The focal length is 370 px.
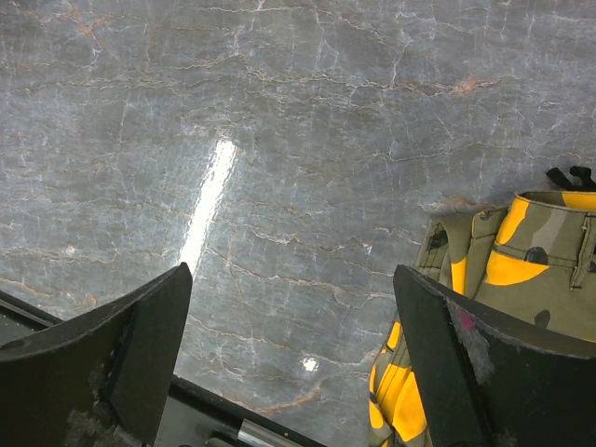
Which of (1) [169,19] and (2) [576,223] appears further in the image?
(1) [169,19]

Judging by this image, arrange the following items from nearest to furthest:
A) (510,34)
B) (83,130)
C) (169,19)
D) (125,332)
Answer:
1. (125,332)
2. (510,34)
3. (169,19)
4. (83,130)

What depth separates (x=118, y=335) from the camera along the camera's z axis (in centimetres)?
9.0

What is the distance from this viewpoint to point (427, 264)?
1.085ft

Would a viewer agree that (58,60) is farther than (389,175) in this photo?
Yes

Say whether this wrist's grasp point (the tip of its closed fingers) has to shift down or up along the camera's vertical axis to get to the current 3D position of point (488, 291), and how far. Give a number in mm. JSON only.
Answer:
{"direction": "down", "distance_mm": 33}

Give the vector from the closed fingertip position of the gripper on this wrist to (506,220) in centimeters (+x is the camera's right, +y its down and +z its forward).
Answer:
(16.2, -2.4, 12.8)

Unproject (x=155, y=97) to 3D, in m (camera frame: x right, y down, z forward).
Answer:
(-0.137, -0.124, 0.354)

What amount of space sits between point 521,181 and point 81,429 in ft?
1.145

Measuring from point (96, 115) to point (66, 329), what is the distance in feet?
1.124

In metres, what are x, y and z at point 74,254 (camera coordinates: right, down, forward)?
(-0.238, 0.032, 0.387)

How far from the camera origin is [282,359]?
1.200 ft

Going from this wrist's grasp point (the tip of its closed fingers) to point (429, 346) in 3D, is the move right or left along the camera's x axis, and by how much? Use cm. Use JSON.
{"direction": "right", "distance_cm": 4.3}

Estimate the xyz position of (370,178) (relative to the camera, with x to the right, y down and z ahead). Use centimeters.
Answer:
(6.7, -4.2, 33.3)

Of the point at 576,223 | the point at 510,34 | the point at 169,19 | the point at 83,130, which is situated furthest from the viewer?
the point at 83,130

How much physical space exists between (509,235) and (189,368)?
328 mm

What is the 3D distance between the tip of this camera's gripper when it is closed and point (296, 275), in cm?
20.6

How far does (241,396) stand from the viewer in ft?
1.237

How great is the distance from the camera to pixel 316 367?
0.361 m

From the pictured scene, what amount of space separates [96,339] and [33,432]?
0.79 inches

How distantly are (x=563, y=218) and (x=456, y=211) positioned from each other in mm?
81

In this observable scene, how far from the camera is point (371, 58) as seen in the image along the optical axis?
1.054 ft

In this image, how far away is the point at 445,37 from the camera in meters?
0.310

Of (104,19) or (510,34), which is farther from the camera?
(104,19)

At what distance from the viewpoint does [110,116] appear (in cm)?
36.3

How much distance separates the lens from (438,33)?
31.1cm

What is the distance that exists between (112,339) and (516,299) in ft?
0.963
